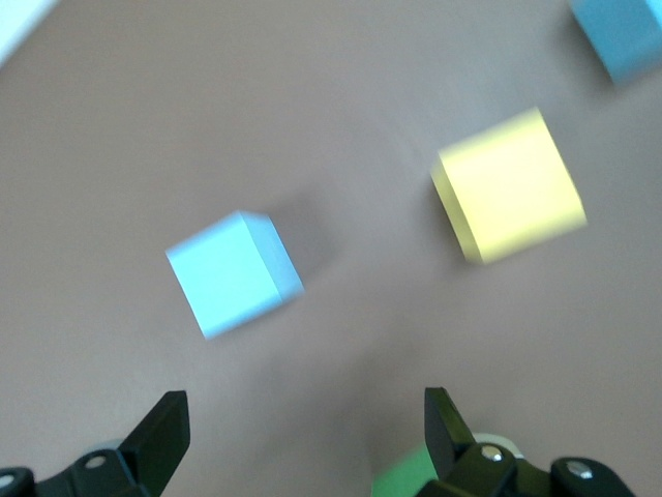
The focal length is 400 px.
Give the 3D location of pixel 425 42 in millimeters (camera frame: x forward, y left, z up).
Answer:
(293, -68, 153)

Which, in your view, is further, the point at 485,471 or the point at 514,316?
the point at 514,316

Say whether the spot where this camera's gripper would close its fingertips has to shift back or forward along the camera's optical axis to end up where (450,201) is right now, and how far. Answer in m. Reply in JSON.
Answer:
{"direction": "forward", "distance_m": 0.081}

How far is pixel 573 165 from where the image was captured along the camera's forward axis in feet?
0.917

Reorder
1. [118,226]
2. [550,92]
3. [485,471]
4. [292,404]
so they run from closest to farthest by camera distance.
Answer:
1. [485,471]
2. [550,92]
3. [292,404]
4. [118,226]

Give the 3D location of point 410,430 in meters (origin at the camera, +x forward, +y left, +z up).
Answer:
(0.301, -0.058, -0.136)

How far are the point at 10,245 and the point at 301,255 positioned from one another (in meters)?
0.268

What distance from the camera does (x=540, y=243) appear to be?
284mm

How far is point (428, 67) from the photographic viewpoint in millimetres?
293

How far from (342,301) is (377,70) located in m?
0.176

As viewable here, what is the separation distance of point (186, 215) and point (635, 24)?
0.324 m

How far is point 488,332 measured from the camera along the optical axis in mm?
291

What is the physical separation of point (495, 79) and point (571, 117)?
59mm

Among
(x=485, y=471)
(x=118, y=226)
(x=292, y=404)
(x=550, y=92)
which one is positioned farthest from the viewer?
(x=118, y=226)

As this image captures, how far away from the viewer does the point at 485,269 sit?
0.291 metres

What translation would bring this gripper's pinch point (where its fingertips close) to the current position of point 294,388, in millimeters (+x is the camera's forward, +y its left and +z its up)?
(151, 20, -49)

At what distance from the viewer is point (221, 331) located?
0.323 meters

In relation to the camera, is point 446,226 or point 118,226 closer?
point 446,226

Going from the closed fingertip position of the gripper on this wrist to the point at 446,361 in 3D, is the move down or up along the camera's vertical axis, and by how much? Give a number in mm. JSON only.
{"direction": "down", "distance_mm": 23}

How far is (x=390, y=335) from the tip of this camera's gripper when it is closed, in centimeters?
14.8

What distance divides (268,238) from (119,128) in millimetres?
170

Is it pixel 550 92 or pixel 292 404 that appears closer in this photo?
pixel 550 92

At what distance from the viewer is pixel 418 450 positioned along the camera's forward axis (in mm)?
300

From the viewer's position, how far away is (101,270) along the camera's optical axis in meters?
0.340

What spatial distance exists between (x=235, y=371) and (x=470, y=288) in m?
0.194

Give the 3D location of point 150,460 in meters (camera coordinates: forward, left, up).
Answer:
(0.118, 0.054, -0.062)

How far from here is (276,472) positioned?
0.318 metres
